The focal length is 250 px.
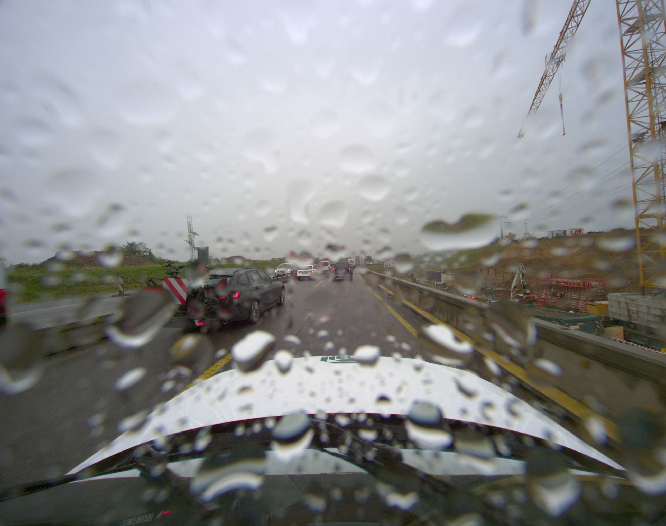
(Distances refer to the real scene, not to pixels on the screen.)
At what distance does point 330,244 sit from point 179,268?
1605 cm

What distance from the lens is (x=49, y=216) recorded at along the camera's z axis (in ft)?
17.3

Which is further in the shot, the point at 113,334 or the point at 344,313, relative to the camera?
the point at 344,313

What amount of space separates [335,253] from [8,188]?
1696 cm

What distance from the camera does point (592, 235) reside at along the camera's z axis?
63.7 m

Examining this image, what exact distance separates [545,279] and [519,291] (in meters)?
18.3

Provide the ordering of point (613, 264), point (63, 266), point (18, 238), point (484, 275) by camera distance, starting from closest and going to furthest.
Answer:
point (18, 238), point (63, 266), point (613, 264), point (484, 275)

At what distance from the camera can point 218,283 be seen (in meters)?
4.93

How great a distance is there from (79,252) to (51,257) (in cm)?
243

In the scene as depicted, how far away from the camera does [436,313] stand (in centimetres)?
558

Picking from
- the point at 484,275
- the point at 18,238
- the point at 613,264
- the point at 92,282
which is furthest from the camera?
the point at 484,275

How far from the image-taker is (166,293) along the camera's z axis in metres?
4.53

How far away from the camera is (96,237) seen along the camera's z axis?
4150 mm

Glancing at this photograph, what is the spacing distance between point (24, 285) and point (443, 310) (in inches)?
347

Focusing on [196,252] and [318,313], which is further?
[318,313]

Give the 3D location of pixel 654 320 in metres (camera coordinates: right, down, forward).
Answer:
(21.57, 4.00, 17.00)

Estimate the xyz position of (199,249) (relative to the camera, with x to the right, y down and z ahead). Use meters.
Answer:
(-2.67, -0.24, 4.81)

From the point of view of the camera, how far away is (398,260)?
14.2m

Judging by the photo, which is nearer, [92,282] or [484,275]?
[92,282]

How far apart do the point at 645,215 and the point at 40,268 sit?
1254 inches

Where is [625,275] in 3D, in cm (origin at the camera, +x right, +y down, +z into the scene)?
(5689, 274, 4935)

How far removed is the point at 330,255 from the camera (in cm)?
2050

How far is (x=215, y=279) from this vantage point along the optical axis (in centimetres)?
490
